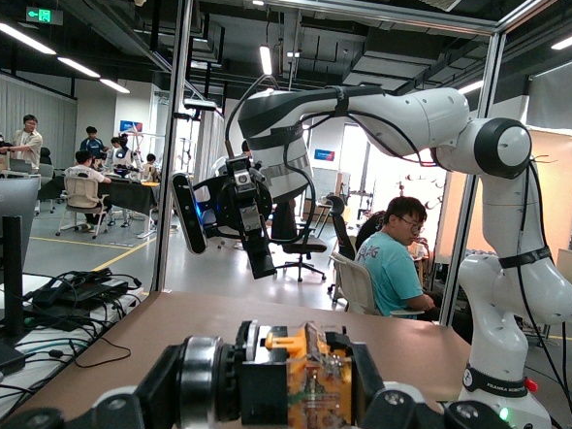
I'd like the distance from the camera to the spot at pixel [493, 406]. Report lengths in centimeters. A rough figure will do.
about 80 cm
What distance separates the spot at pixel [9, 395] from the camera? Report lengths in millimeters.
about 788 mm
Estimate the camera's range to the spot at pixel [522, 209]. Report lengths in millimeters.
about 707 mm
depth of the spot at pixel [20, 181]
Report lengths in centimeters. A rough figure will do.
about 113 cm
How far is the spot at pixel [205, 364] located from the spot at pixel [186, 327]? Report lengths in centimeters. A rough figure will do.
about 117 cm
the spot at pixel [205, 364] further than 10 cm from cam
yes
